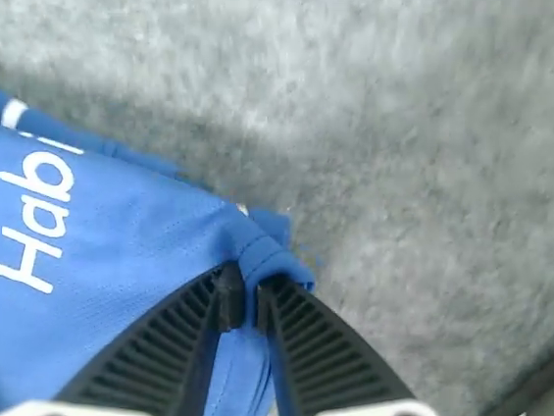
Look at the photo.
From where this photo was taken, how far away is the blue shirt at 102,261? 14.1 cm.
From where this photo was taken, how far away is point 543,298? 16.7 cm.
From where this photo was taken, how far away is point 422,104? 14.8 cm.
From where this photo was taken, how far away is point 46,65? 14.2 cm.
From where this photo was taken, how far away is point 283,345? 9.7 cm.
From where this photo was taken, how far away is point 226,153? 15.1 cm.
